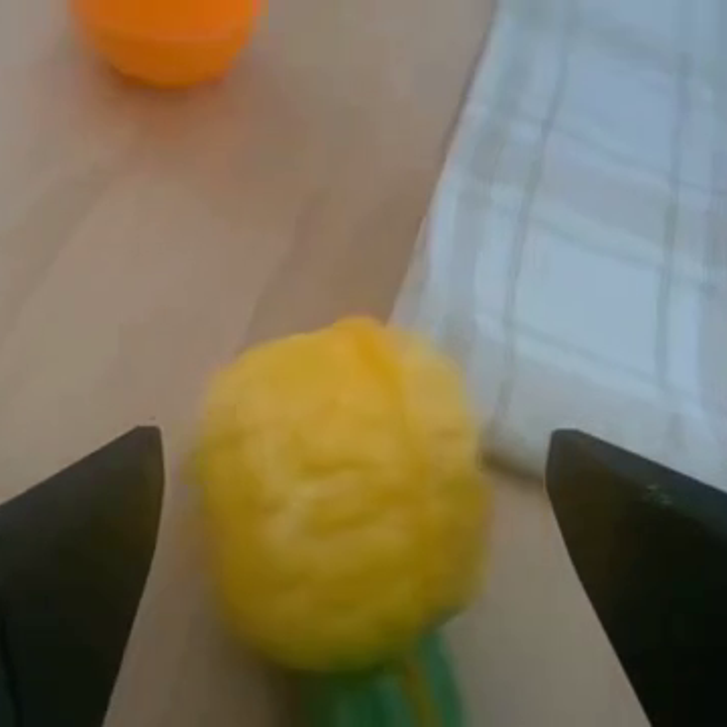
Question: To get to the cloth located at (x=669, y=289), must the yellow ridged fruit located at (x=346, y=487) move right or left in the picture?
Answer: right

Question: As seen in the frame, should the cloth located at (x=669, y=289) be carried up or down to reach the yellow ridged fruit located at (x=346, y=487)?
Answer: down

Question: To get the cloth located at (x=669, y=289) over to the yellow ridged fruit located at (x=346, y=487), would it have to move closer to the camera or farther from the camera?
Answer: closer

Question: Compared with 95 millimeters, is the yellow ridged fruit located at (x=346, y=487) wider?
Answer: no

